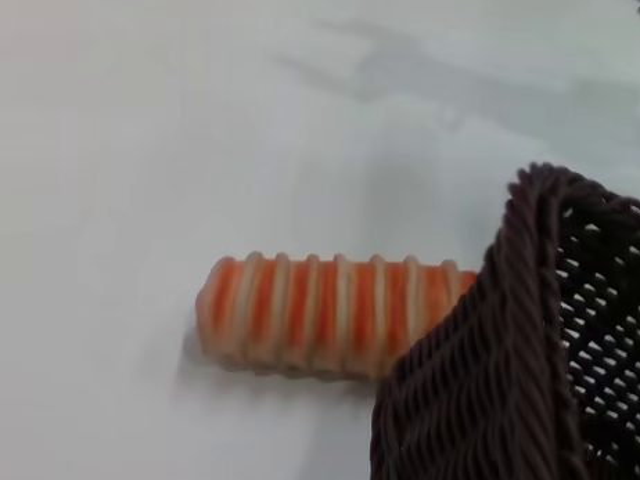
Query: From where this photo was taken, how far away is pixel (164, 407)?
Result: 40.3 cm.
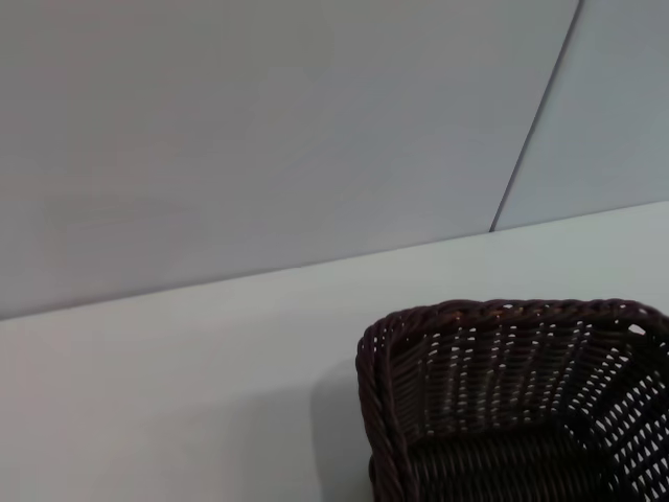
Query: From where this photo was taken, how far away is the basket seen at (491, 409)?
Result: 39.8 cm.
